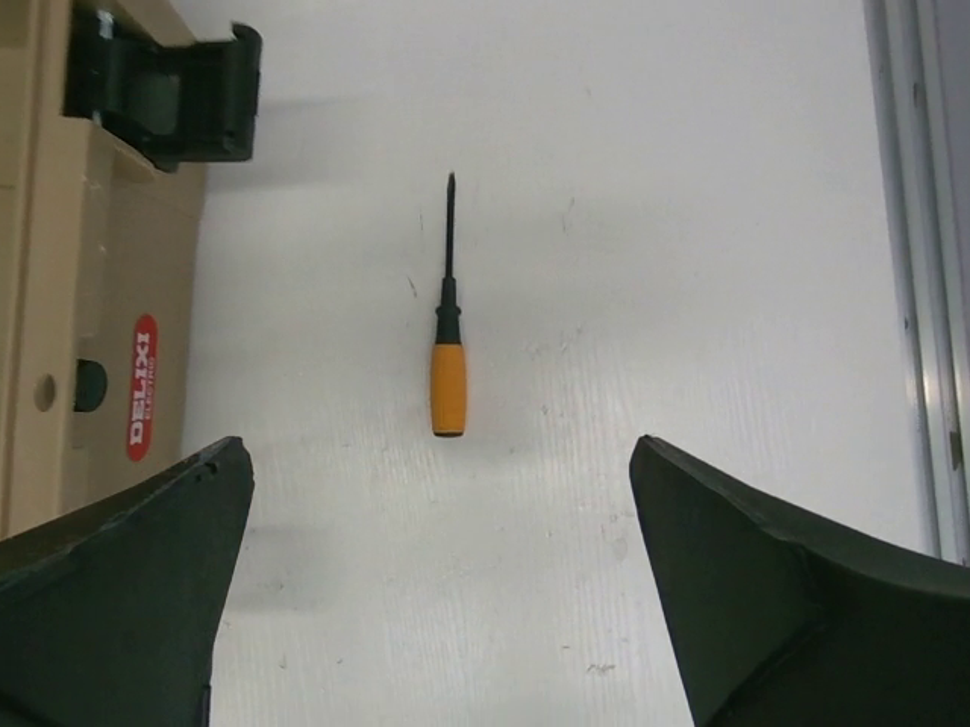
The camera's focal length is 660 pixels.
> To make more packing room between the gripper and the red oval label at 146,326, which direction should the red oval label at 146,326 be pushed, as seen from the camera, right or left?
left
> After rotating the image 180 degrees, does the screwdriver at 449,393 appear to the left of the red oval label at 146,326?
yes
